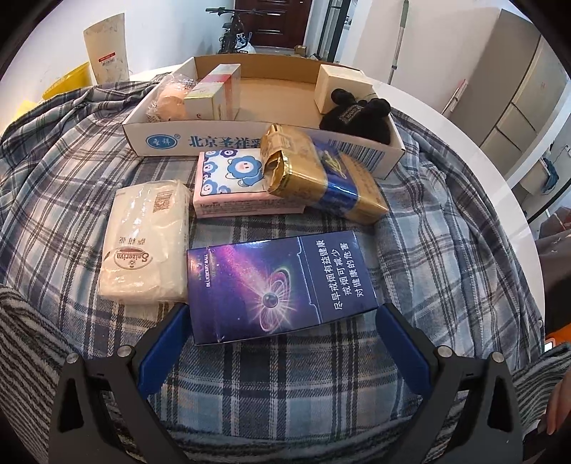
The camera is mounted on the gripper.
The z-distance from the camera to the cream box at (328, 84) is 18.1 cm.
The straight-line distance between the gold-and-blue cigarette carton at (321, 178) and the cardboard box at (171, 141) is 12.8 cm.
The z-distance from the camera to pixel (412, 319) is 12.0 cm.
